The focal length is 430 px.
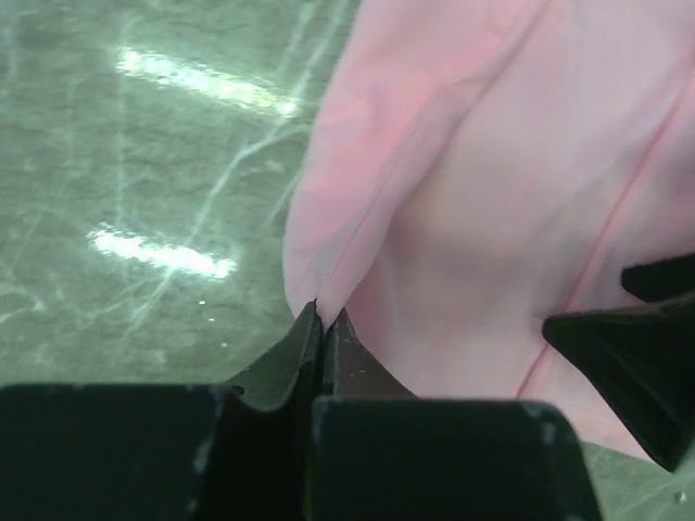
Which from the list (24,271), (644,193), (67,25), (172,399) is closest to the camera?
(172,399)

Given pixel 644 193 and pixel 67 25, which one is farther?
pixel 644 193

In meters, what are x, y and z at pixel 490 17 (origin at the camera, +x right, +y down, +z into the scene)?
(0.070, -0.119, 0.204)

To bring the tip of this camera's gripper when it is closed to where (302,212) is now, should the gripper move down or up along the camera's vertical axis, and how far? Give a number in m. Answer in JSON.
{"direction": "up", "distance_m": 0.044}

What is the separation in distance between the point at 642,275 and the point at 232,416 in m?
0.26

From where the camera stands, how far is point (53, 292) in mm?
213

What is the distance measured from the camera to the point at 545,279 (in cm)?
24.1

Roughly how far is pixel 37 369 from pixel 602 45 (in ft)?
1.11

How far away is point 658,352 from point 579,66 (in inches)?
5.75

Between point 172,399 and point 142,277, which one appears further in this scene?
point 142,277

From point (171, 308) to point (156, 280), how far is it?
0.054 feet

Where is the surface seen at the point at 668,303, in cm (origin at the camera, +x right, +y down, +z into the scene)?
(11.9, 1.5, 15.5)

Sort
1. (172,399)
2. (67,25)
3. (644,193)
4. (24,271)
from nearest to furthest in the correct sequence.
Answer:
(172,399), (67,25), (24,271), (644,193)

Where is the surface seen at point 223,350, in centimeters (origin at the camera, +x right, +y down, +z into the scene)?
(-6.7, 4.7, 23.0)

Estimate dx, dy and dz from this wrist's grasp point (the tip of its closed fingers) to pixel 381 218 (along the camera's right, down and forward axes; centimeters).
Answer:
(2.4, -4.1, 7.0)

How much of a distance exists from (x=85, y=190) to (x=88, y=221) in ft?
0.05

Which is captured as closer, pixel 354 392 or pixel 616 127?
pixel 354 392

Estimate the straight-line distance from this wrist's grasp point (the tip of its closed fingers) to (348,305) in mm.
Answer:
81

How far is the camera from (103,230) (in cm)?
21.0

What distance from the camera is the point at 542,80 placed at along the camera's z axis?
0.21 m

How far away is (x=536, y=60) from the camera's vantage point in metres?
0.21

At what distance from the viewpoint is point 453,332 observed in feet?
0.80

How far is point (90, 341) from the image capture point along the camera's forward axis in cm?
22.1

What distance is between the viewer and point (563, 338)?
0.676 feet

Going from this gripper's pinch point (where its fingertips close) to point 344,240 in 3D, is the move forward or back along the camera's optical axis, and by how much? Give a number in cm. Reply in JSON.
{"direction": "forward", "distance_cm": 6.5}

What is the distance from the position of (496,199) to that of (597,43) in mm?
92

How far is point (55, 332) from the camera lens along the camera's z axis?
0.714ft
